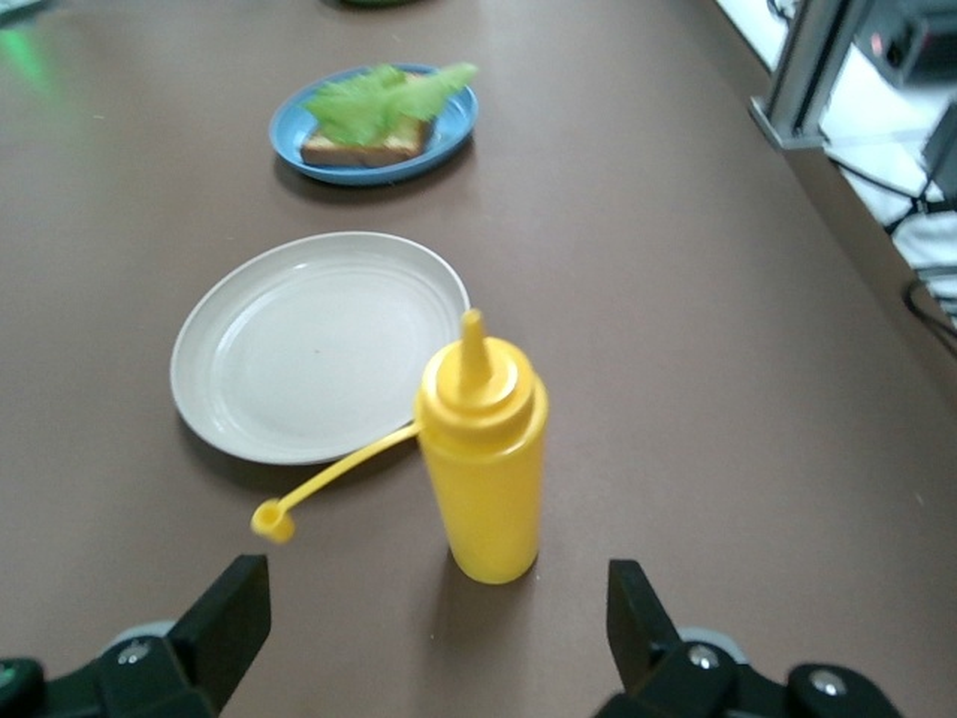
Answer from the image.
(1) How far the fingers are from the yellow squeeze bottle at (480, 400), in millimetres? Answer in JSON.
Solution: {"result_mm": 52}
